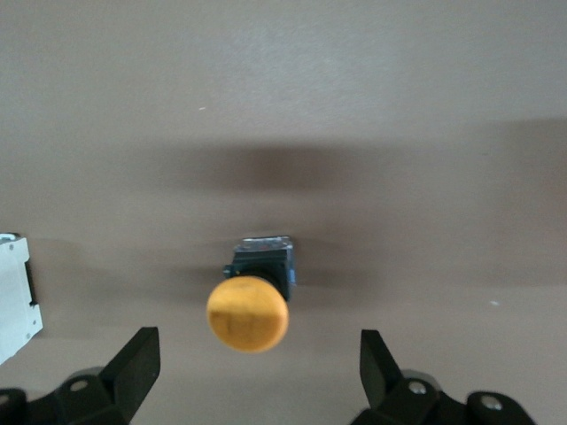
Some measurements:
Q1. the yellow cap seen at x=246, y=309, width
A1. Roughly 1.5 inches

